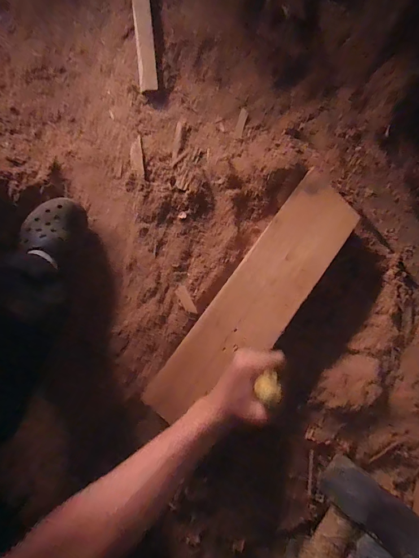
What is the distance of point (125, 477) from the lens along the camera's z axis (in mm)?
334

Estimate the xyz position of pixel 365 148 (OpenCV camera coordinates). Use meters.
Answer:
(0.307, -0.258, 0.656)

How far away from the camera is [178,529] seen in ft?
1.692

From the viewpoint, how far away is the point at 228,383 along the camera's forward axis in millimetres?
363

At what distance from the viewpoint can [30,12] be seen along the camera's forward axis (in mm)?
784

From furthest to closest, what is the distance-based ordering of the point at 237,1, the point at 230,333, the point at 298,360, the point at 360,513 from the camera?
the point at 237,1
the point at 298,360
the point at 230,333
the point at 360,513

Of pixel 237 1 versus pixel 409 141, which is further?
pixel 237 1

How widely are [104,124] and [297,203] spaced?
1.432ft

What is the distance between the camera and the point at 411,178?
2.143ft

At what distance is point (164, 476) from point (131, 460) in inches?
1.56

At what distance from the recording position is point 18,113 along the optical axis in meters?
0.688

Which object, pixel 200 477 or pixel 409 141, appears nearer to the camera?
pixel 200 477

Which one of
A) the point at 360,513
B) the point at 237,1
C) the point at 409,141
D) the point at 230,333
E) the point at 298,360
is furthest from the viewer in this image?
the point at 237,1

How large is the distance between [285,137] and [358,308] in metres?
0.363

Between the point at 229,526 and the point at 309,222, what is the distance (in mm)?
515

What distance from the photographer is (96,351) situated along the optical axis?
58.0 cm

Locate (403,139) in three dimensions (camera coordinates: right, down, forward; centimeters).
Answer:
(40.1, -28.9, 68.6)

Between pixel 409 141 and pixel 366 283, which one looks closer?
pixel 366 283

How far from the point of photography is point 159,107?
2.329 ft

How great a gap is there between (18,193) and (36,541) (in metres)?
0.530

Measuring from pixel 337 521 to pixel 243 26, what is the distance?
35.87 inches

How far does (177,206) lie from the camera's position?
0.643 m

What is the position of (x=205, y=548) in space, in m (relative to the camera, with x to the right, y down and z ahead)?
(-0.006, 0.418, 0.516)
